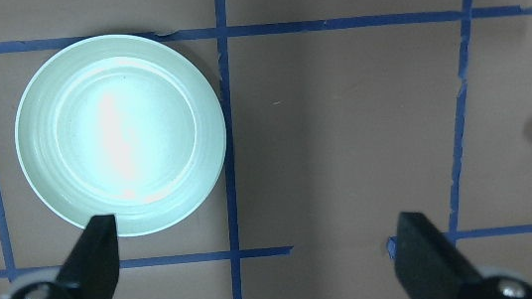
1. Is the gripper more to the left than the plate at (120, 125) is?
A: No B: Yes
A
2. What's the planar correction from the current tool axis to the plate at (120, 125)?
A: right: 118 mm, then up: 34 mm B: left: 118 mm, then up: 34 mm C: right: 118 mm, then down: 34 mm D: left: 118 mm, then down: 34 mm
D
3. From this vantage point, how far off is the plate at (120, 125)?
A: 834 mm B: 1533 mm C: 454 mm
C
